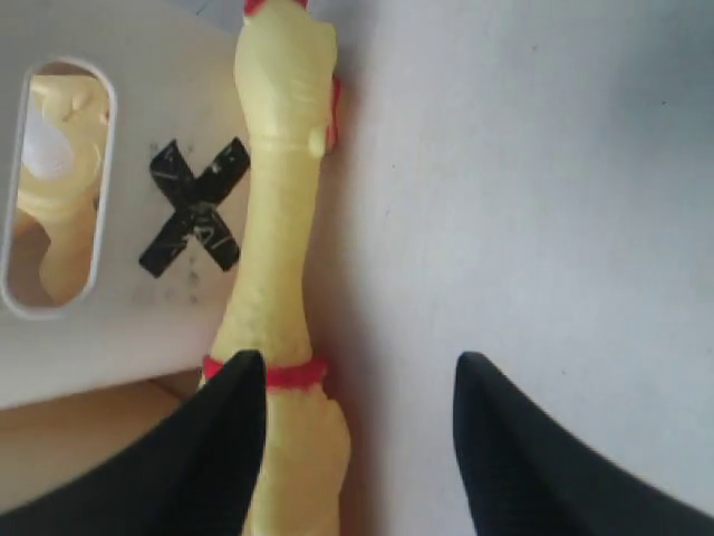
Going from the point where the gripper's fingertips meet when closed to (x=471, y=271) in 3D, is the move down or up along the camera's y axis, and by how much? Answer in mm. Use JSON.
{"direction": "up", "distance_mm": 21}

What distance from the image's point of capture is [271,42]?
20.6 centimetres

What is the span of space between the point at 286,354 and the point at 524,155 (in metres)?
0.111

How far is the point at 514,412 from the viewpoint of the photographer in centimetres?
9.0

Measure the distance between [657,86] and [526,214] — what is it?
5.3 cm

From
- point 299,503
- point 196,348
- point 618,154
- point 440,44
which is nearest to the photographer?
point 618,154

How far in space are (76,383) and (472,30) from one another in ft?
0.641

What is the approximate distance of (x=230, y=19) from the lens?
12.22 inches

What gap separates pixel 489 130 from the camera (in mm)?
198

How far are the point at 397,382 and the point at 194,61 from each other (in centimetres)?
14.7

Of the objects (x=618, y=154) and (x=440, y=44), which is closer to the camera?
(x=618, y=154)

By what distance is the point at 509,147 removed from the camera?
0.631 feet

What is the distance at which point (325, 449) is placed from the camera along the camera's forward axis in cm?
20.0

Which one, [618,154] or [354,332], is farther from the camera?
[354,332]

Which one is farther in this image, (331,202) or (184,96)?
(331,202)

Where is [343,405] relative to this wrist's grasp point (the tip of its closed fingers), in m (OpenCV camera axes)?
(-0.007, 0.037, 0.113)

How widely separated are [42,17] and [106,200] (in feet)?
0.193

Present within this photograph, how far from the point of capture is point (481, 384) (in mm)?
99

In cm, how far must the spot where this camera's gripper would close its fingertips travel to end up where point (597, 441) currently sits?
9.0

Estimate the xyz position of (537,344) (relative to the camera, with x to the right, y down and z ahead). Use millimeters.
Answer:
(59, 33, 181)

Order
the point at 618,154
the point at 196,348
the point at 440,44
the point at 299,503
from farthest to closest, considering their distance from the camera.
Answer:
the point at 196,348 → the point at 440,44 → the point at 299,503 → the point at 618,154

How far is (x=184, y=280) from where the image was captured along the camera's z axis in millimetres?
220

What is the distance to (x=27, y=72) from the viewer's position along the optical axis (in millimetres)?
166

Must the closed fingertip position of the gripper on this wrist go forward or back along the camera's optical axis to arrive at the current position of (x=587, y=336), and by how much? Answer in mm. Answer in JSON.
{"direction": "forward", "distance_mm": 51}

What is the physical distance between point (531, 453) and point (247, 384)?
5.0 centimetres

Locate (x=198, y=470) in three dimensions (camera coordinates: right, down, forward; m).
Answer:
(-0.021, 0.031, 0.075)

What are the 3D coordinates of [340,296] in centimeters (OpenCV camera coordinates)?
(-0.6, 2.3, 23.8)
